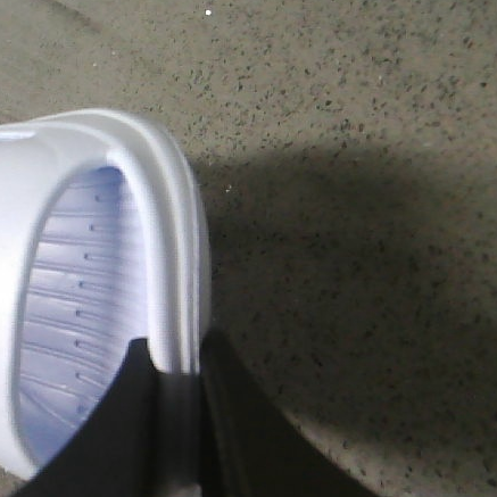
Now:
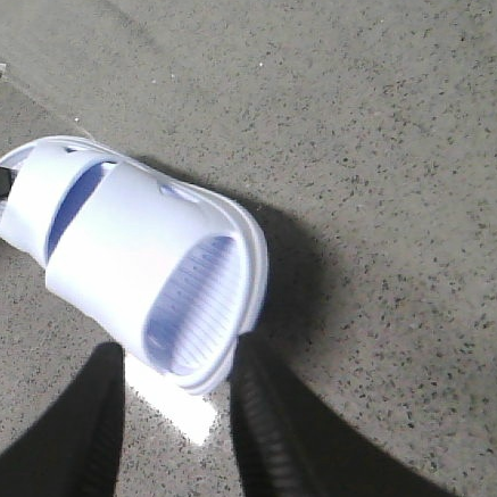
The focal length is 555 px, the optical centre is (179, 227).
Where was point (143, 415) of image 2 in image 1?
hidden
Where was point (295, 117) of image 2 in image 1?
[257, 65]
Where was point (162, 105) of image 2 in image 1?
[105, 89]
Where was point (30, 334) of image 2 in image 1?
out of view
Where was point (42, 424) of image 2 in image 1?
on the gripper
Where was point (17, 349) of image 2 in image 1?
out of view
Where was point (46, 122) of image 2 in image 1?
out of view
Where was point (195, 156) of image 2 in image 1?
hidden
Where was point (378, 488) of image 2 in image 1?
on the gripper
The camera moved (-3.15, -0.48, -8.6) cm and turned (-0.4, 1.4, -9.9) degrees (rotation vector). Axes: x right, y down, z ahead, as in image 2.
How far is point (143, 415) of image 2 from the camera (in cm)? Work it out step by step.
In image 1: hidden, so can't triangulate
Estimated depth ≈ 35.3 cm
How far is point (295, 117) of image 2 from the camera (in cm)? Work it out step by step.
In image 1: (257, 65)
Lens distortion: small
With the camera's turn undone = (257, 65) rotated by (0.4, -1.4, 9.9) degrees = (270, 76)
Parallax in y = 76 − 117 = -41 px
Pixels from centre = 76 − 227 = -151 px
Depth = (focal length × move down − pixels from centre × move ahead) / parallax = (555 × (-0.48) − (-151) × (-8.6)) / (-41) = (-266.4 − 1298.6) / (-41) = -1565 / (-41) = 38.2 cm
